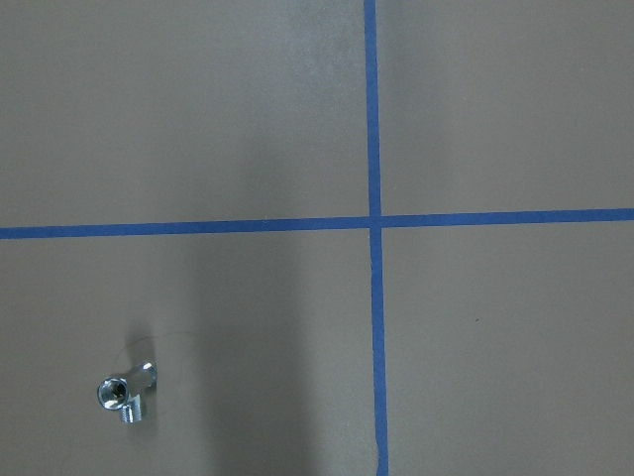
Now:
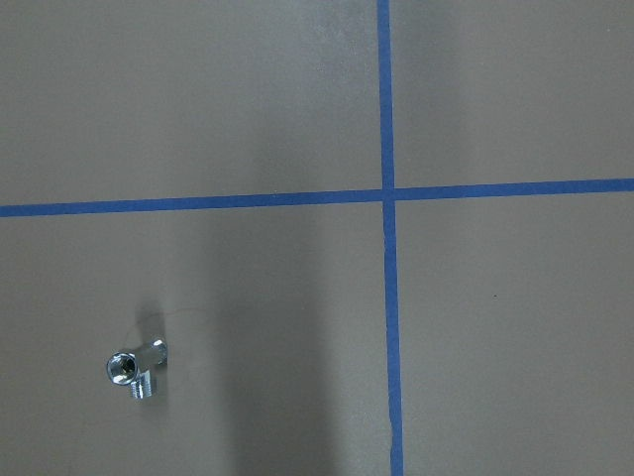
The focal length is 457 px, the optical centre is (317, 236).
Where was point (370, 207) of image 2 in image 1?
[358, 234]
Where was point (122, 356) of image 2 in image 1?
[112, 381]
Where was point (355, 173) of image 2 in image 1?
[343, 200]
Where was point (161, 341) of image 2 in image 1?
[151, 364]
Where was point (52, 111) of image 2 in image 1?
[45, 135]
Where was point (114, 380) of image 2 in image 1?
[105, 405]
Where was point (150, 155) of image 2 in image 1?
[142, 180]
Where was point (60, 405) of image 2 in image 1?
[48, 428]
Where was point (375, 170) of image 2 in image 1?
[363, 198]
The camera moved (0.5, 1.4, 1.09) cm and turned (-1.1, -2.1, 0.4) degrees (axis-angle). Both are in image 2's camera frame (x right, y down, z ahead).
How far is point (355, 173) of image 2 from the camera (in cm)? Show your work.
Same point in image 1: (343, 200)
Lens distortion: small
Without the rotation = (343, 200) rotated by (1.1, 2.1, -0.4) degrees = (360, 191)
Disparity in y = 191 - 173 = 18 px
Pixels from centre = 191 - 236 = -45 px
Depth = (focal length * move down - pixels from centre * move ahead) / disparity = (457 * 1.4 - (-45) * 1.09) / 18 = (639.8 - (-49.05)) / 18 = 688.85 / 18 = 38.3 cm
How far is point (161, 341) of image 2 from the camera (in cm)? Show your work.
Same point in image 1: (151, 364)
Lens distortion: small
Without the rotation = (151, 364) rotated by (1.1, 2.1, -0.4) degrees = (171, 354)
Disparity in y = 354 - 341 = 13 px
Pixels from centre = 354 - 236 = 118 px
Depth = (focal length * move down - pixels from centre * move ahead) / disparity = (457 * 1.4 - 118 * 1.09) / 13 = (639.8 - 128.62) / 13 = 511.18 / 13 = 39.3 cm
